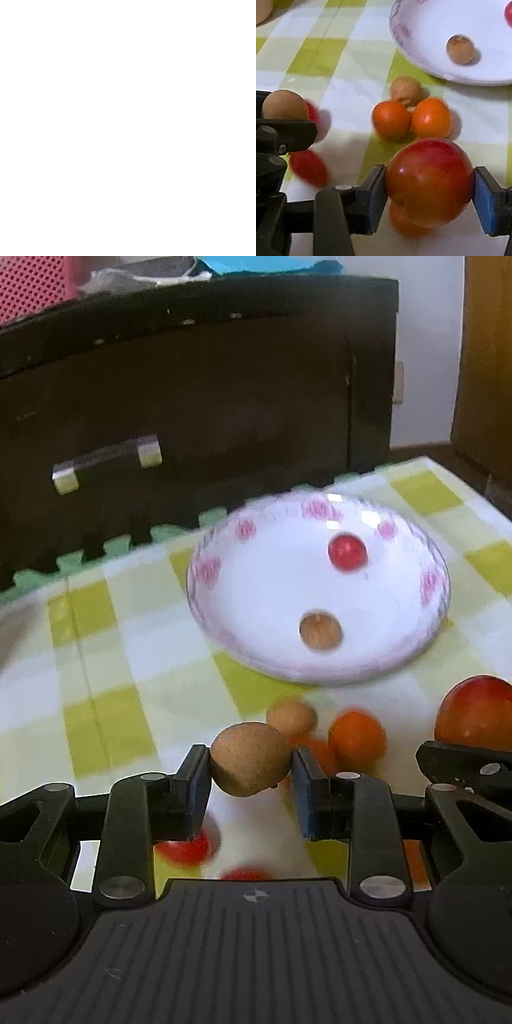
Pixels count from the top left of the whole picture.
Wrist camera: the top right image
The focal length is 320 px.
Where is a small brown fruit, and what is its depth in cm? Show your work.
Location: (460, 49)
Endpoints: (449, 38), (471, 60)
Apparent size = sqrt((471 - 449)**2 + (60 - 38)**2) = 31 px
Actual size ~ 2.8 cm
Distance = focal length * actual size / apparent size = 320 * 2.8 / 31 = 28.9 cm
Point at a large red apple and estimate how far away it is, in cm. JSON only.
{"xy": [430, 181], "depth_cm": 12.3}
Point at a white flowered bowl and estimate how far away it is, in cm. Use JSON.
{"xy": [426, 16], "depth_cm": 33.7}
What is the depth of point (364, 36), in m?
0.34
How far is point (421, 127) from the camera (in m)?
0.24
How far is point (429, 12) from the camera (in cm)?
34.1
